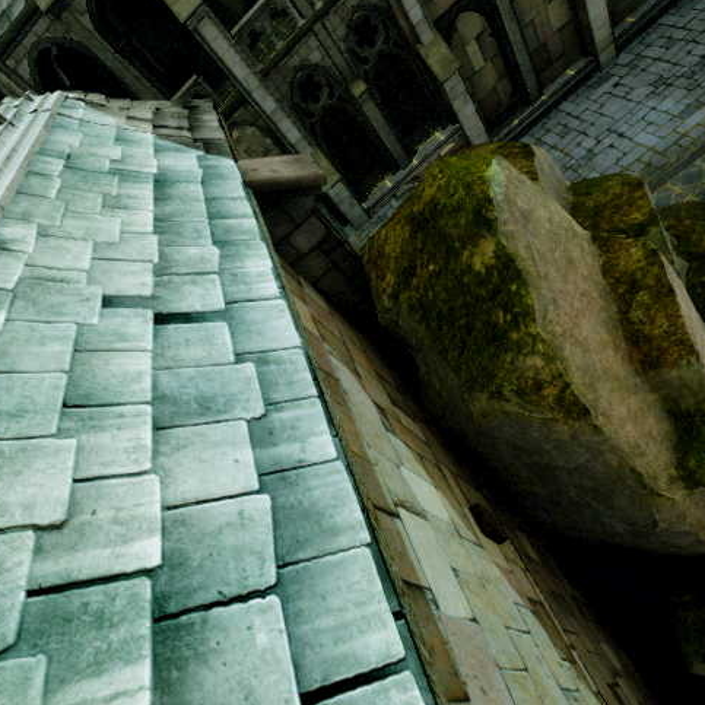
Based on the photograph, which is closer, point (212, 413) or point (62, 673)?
point (62, 673)

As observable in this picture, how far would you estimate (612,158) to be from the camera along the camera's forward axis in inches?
688

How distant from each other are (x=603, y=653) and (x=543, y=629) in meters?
2.45

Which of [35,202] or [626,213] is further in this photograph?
[626,213]

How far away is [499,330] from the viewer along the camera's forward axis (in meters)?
4.42

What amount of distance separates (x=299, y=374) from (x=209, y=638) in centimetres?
136

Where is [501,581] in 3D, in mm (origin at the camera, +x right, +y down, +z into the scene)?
(1422, 2192, 4210)

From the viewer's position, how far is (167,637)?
1441 mm

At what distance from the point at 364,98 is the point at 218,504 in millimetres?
20146

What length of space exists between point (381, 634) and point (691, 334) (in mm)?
4468

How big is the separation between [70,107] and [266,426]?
5.12 metres

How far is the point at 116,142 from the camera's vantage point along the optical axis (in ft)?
16.7

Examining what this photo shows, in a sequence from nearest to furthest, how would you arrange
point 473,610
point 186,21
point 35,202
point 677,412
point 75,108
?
1. point 473,610
2. point 35,202
3. point 677,412
4. point 75,108
5. point 186,21

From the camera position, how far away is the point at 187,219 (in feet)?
12.9

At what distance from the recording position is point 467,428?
5.20m

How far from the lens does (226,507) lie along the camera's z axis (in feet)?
6.03

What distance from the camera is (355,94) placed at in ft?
61.8

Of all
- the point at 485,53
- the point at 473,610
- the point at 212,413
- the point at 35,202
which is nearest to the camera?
the point at 212,413

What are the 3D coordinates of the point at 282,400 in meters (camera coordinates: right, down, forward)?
(-0.35, 0.25, 2.37)

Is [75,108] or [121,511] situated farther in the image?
[75,108]

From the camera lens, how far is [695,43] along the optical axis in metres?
18.0

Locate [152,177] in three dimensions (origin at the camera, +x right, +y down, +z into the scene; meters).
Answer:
(-1.81, -1.57, 4.53)

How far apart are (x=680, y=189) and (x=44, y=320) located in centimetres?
1775
